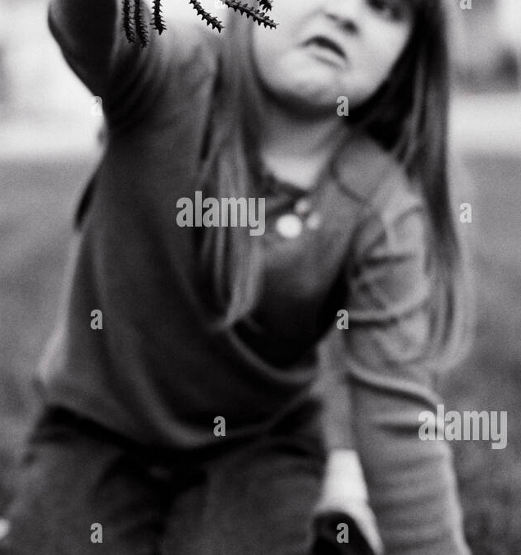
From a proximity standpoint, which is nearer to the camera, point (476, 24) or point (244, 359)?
point (244, 359)

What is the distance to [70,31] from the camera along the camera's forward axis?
5.14ft

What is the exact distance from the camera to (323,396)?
8.00 feet

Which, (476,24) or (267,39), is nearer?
(267,39)

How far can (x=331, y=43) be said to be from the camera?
72.5 inches

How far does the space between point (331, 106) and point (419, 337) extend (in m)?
0.41

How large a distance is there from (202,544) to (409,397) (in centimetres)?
46

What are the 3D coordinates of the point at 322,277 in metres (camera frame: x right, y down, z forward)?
(0.10, 0.00, 2.00)

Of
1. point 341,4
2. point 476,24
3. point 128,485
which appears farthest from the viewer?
point 476,24

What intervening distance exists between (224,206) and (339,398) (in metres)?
1.45

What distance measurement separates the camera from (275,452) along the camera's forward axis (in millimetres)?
2210

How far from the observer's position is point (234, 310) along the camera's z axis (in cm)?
191

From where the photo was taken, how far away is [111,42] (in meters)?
1.60

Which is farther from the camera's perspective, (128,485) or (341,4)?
(128,485)

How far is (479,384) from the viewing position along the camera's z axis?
11.2ft

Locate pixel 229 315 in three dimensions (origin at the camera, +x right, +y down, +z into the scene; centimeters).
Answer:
(-5, 6, 192)

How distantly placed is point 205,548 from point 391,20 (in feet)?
3.09

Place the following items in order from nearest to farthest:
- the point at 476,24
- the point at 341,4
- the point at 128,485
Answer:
the point at 341,4
the point at 128,485
the point at 476,24

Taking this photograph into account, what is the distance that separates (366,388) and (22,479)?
0.64 meters

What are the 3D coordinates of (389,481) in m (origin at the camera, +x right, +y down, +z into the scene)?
(0.20, 0.32, 1.93)

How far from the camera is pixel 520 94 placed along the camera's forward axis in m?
24.3

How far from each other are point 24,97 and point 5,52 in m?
1.77

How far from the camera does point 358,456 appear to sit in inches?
78.2
